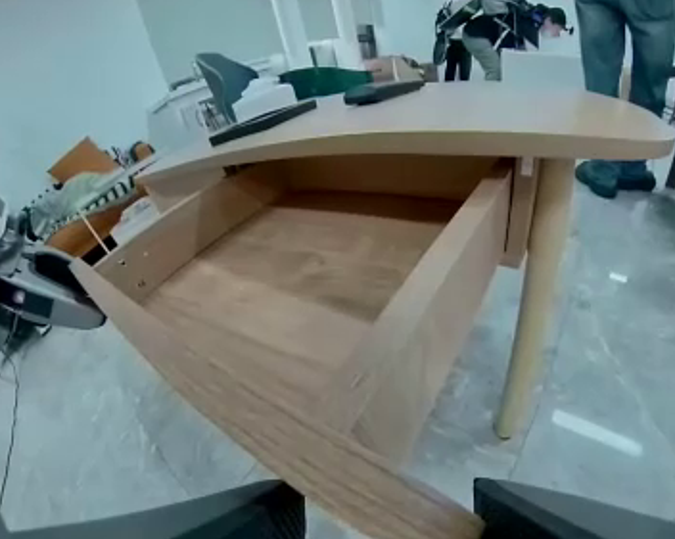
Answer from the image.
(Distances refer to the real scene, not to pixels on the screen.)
Find the distance between pixel <342, 183> and pixel <578, 275>. 69.4 cm
Between pixel <129, 411> and pixel <524, 495>, which is at greater depth? pixel <129, 411>
How much distance separates the camera from pixel <514, 305>? 58.9 cm
Pixel <447, 488> from pixel <129, 411>, distance? 81.6 cm
Check whether the distance from the camera to pixel <234, 198> is below 45 cm. (yes/no) yes
How far back from the lens is pixel <578, 275>? 61.8 cm
What's the depth to pixel <342, 183>? 32.8 cm
If I'm looking through this camera, how far away is pixel <447, 488>? 33.6 cm
